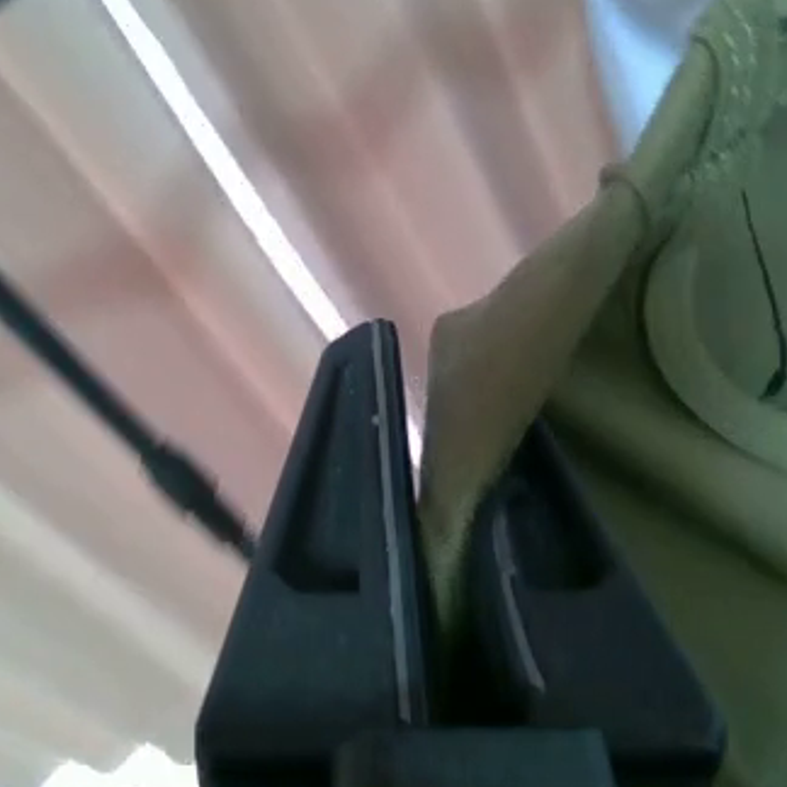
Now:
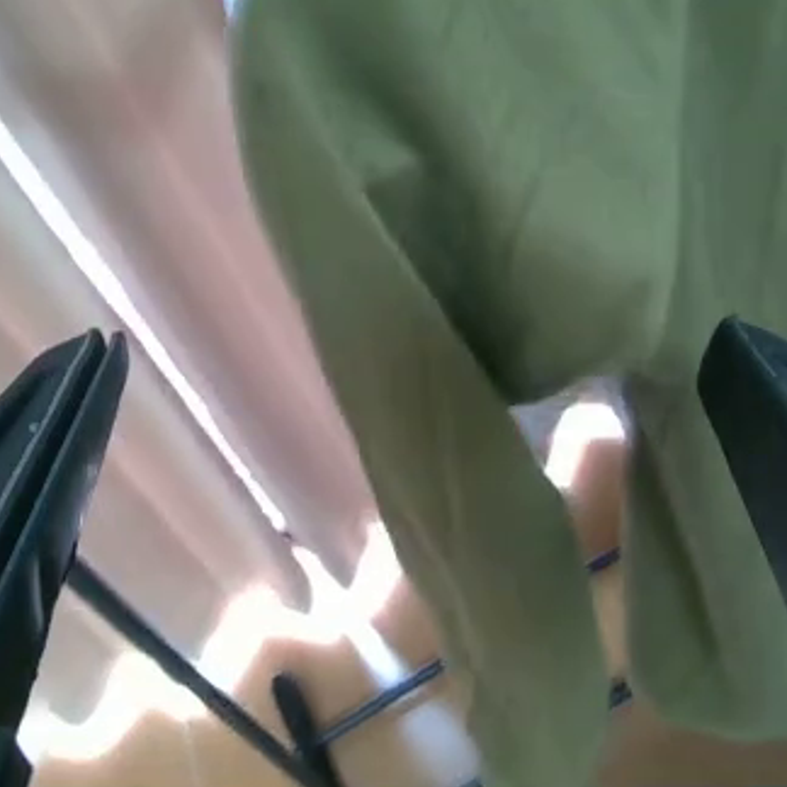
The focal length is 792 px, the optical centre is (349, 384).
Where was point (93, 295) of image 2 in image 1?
[310, 324]
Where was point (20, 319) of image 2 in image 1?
[242, 346]
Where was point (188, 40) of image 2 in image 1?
[413, 78]
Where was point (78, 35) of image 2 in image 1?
[308, 80]
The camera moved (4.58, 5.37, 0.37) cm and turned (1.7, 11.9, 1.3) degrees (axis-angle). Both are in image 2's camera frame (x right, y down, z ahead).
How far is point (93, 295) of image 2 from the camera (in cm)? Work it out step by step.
Match in image 1: (310, 324)
Lens distortion: small
With the camera's turn undone = (310, 324) rotated by (-1.7, -11.9, -1.3) degrees = (140, 349)
Parallax in y = 349 − 295 = 54 px
Pixels from centre = 349 − 384 = -35 px
Depth = (focal length × move down − pixels from centre × move ahead) ÷ parallax = (792 × 5.37 − (-35) × 0.37) ÷ 54 = (4253.04 − (-12.95)) ÷ 54 = 4265.99 ÷ 54 = 79.0 cm
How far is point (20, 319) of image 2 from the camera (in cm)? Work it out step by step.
Match in image 1: (242, 346)
Lens distortion: small
With the camera's turn undone = (242, 346) rotated by (-1.7, -11.9, -1.3) degrees = (67, 373)
Parallax in y = 373 − 319 = 54 px
Pixels from centre = 373 − 384 = -11 px
Depth = (focal length × move down − pixels from centre × move ahead) ÷ parallax = (792 × 5.37 − (-11) × 0.37) ÷ 54 = (4253.04 − (-4.07)) ÷ 54 = 4257.11 ÷ 54 = 78.8 cm
